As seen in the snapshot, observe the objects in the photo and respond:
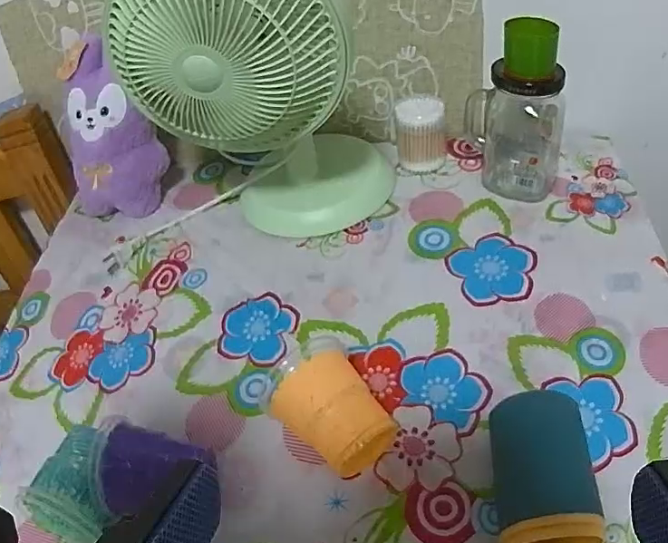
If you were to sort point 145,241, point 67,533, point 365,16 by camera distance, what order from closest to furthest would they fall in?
point 67,533
point 365,16
point 145,241

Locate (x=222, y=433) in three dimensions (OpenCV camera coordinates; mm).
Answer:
(-92, 127, 428)

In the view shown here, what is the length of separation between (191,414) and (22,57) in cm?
53.4

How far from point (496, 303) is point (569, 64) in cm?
33.1

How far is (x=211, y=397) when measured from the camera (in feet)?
1.490

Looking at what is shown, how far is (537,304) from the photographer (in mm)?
463

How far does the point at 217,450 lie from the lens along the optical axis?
0.418 metres

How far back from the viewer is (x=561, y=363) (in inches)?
16.40

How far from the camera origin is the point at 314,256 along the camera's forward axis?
0.555 meters

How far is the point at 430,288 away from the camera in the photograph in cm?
49.8

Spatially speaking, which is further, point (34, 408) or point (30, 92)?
point (30, 92)

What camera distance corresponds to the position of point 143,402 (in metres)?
0.463

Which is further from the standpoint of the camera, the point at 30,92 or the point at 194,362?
the point at 30,92

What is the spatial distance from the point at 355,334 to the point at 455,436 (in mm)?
128

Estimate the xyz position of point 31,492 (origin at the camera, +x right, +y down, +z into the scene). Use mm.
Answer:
(-222, 149, 333)

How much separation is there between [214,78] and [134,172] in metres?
0.255

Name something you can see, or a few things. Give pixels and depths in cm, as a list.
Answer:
- dark teal cup (542, 479): 30.0 cm

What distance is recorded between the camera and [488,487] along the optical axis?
35.7 centimetres
